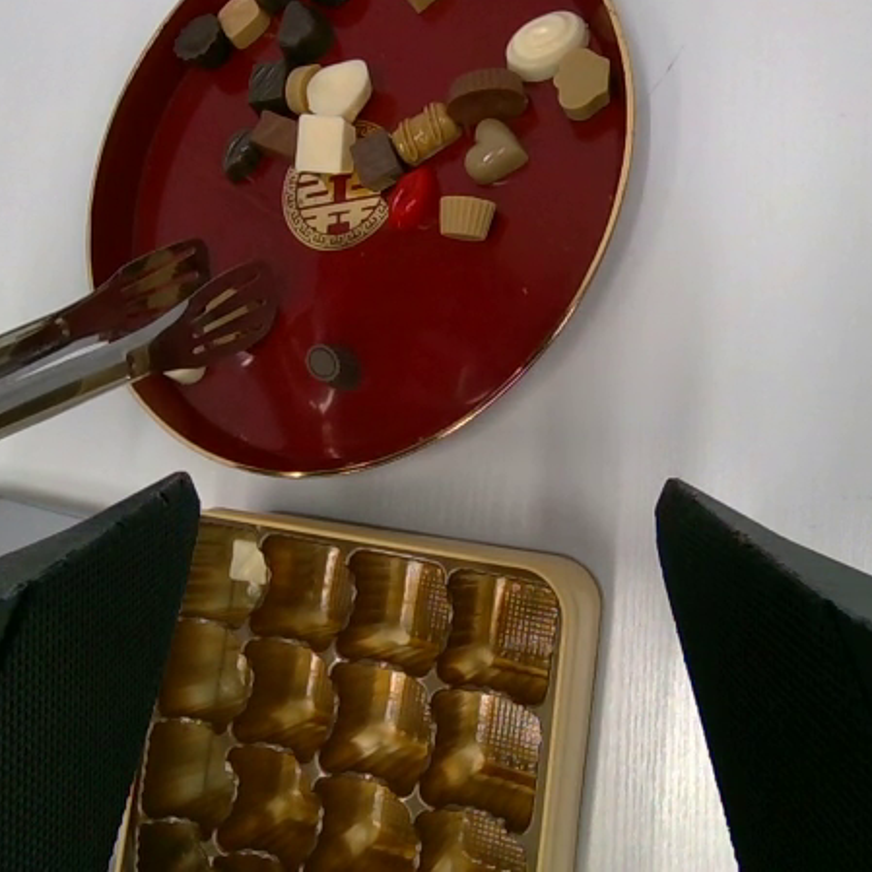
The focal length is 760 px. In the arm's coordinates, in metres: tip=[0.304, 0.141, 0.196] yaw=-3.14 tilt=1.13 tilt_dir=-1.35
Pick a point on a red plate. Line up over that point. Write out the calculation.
Red plate: at (445, 319)
Where the gripper would land: (615, 532)
Offset right in the image: about -0.073 m
Offset up in the image: about 0.098 m
Image right, in the arm's axes = (cos(yaw), sin(yaw)) = (cos(-3.14), sin(-3.14)) = (-1.000, -0.002)
Image up, in the arm's axes = (-sin(yaw), cos(yaw)) = (0.002, -1.000)
Move = offset right * image right + offset up * image up = -0.073 * (-1.000, -0.002) + 0.098 * (0.002, -1.000) = (0.073, -0.098) m
Target = tip + move = (0.304, 0.141) + (0.073, -0.098) = (0.377, 0.043) m
Distance to move = sqrt(0.073^2 + (-0.098)^2) = 0.122 m
Already lined up (within 0.02 m)? 0.122 >= 0.02, so no
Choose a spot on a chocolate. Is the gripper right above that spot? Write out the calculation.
Chocolate: at (199, 45)
Where the gripper would land: (615, 532)
Offset right in the image: about -0.212 m
Offset up in the image: about 0.267 m
Image right, in the arm's axes = (cos(yaw), sin(yaw)) = (cos(-3.14), sin(-3.14)) = (-1.000, -0.002)
Image up, in the arm's axes = (-sin(yaw), cos(yaw)) = (0.002, -1.000)
Move = offset right * image right + offset up * image up = -0.212 * (-1.000, -0.002) + 0.267 * (0.002, -1.000) = (0.213, -0.267) m
Target = tip + move = (0.304, 0.141) + (0.213, -0.267) = (0.517, -0.126) m
Distance to move = sqrt(0.213^2 + (-0.267)^2) = 0.342 m
Lined up (within 0.02 m)? 0.342 >= 0.02, so no
